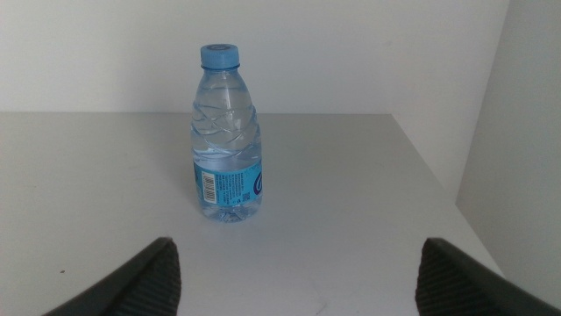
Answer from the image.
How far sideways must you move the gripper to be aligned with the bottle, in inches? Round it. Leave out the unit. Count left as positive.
2
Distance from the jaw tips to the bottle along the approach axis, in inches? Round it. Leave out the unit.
9
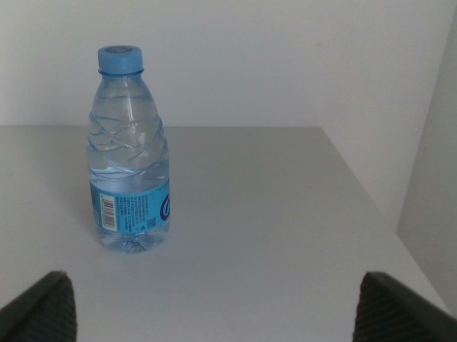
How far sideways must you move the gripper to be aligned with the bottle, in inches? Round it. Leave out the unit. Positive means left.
2
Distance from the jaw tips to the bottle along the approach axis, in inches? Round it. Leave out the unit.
9
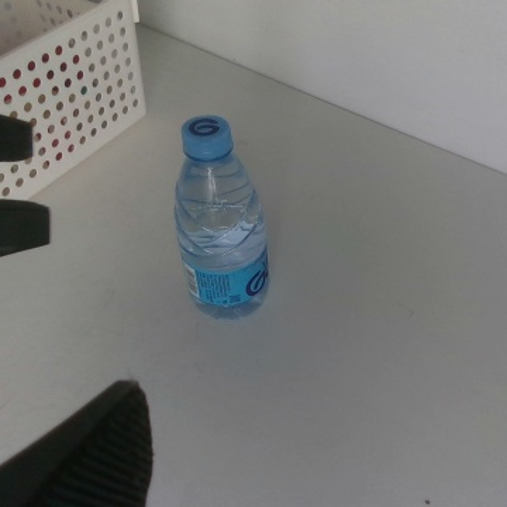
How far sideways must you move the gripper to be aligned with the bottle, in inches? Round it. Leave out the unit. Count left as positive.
3
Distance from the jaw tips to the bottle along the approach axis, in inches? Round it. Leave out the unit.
13
